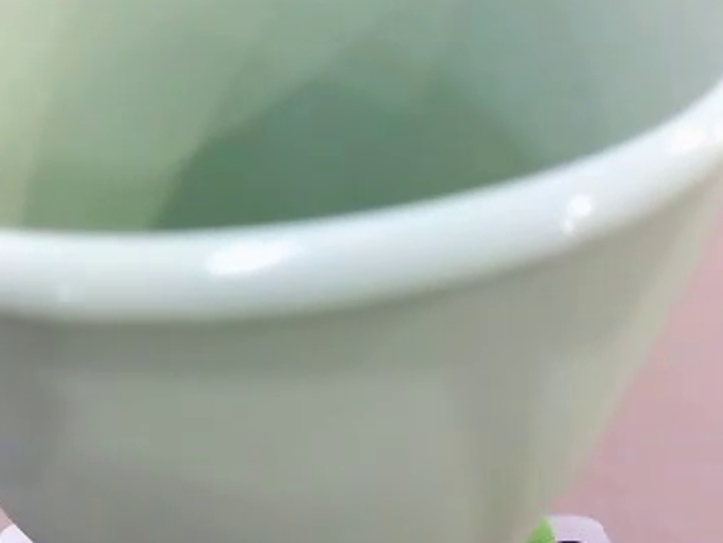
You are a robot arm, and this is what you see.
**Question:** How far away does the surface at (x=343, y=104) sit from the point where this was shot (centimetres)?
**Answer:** 11.8 centimetres

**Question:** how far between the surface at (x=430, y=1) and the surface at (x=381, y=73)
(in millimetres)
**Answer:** 14 millimetres

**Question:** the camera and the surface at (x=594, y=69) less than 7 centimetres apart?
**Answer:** no

